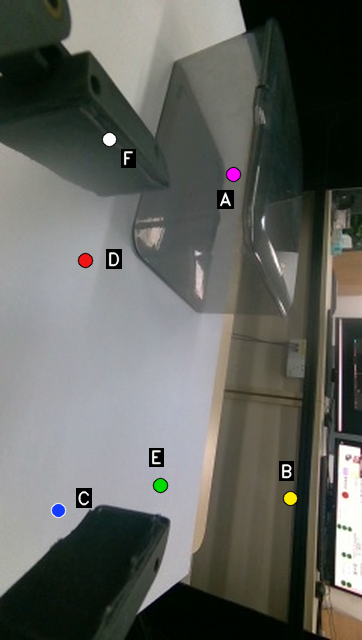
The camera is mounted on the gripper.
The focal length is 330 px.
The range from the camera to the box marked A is 24 cm.
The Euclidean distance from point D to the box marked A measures 12 cm.
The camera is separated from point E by 32 cm.
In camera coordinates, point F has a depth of 6 cm.
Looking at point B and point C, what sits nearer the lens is point C.
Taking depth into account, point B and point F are 153 cm apart.
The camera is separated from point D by 22 cm.
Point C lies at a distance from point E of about 13 cm.
